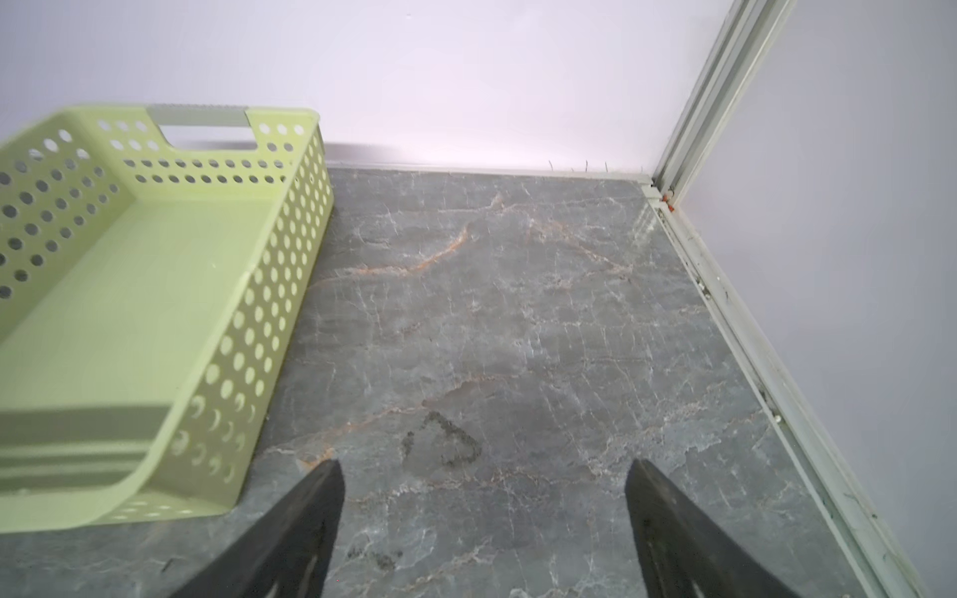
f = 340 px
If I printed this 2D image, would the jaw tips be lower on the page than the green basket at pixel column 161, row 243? yes
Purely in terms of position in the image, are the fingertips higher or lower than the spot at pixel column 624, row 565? higher
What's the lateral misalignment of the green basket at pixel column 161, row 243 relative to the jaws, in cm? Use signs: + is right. -28.2
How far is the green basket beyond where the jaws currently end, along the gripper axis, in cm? 22.2
